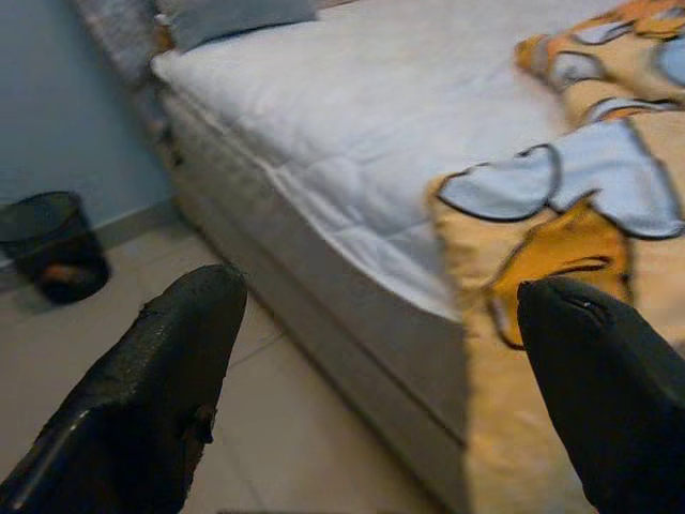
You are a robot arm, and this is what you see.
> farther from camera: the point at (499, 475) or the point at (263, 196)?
the point at (263, 196)
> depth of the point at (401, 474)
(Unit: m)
0.815 m
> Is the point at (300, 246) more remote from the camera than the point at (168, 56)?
no
